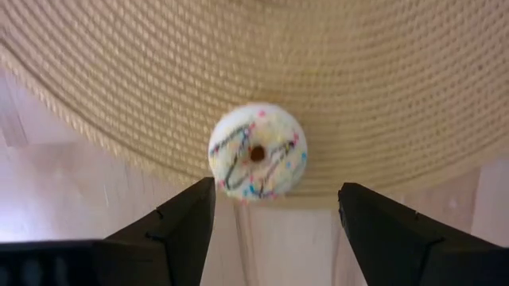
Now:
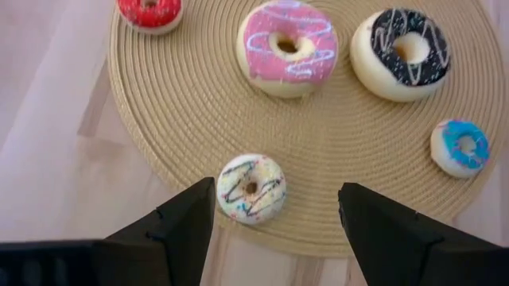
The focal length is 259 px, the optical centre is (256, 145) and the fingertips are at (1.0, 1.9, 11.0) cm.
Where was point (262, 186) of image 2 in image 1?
[270, 152]
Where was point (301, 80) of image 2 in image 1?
out of view
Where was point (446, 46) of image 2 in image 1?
out of view
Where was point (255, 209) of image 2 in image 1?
[269, 188]
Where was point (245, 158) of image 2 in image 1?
[233, 122]
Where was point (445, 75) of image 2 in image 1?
out of view
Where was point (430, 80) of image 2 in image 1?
out of view
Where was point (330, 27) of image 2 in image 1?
out of view
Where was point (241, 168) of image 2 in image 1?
[231, 140]
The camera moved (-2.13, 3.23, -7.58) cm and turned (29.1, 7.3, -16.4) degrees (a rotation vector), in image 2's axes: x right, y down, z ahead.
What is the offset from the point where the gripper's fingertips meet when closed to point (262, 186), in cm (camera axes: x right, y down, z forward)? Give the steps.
In image 1: (270, 152)
Lens distortion: small
Corrected for the turn = (270, 152) rotated by (-29.1, -7.3, 16.4) degrees = (212, 296)
Shift in y = 296 − 186 = 110 px
Pixels from centre = 296 − 145 = 151 px
Depth = (focal length × move down − pixels from centre × move ahead) / shift = (259 × 3.23 − 151 × (-7.58)) / 110 = (836.57 − (-1144.58)) / 110 = 1981.15 / 110 = 18.0 cm
Right of the camera = (x − centre x) × depth / focal length = (262 − 256) × 18.0 / 259 = 0.4 cm
Down from the camera = (y − centre y) × depth / focal length = (186 − 145) × 18.0 / 259 = 2.8 cm
From the fingertips = (right, down, depth) − fingertips = (0.4, 2.8, 18.0) − (1.0, 1.9, 11.0) = (-0.6, 0.9, 7.0) cm
Is that point where the fingertips would close? no
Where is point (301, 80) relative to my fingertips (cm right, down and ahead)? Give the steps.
In image 1: out of view, so can't triangulate
Depth by eye ≈ 18.8 cm
Right of the camera = (x − centre x) × depth / focal length = (301 − 256) × 18.8 / 259 = 3.3 cm
Down from the camera = (y − centre y) × depth / focal length = (80 − 145) × 18.8 / 259 = -4.7 cm
From the fingertips = (right, down, depth) − fingertips = (3.3, -4.7, 18.8) − (1.0, 1.9, 11.0) = (2.3, -6.6, 7.8) cm
Is that point where the fingertips would close? no
